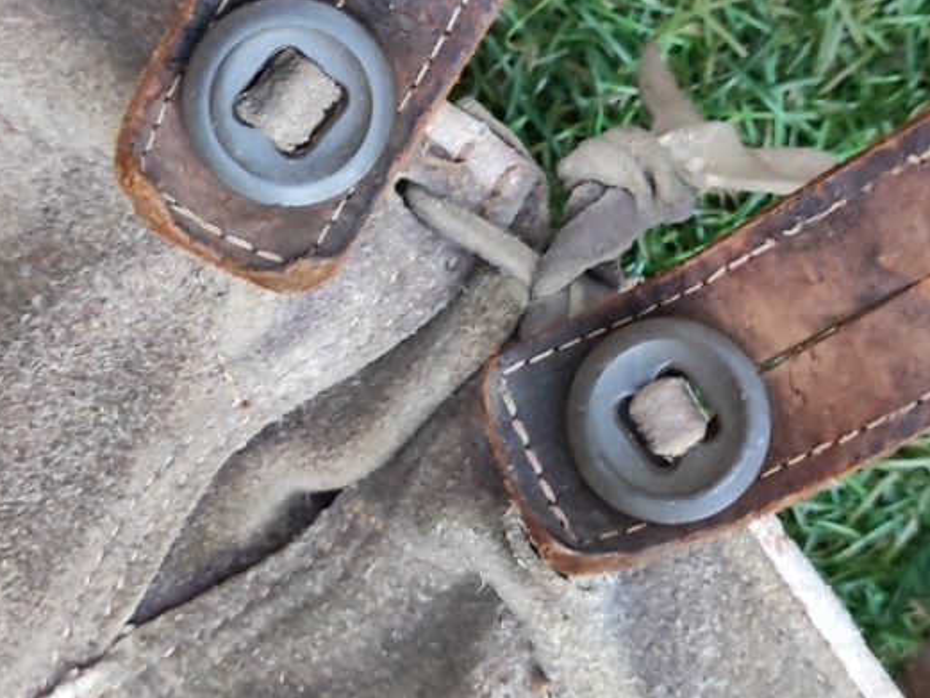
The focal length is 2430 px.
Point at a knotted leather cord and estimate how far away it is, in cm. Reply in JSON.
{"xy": [620, 193], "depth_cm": 32.6}
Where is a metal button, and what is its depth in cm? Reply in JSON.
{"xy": [284, 154], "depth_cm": 30.0}
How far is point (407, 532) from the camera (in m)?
0.336
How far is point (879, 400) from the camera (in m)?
0.308
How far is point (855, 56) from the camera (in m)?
0.398
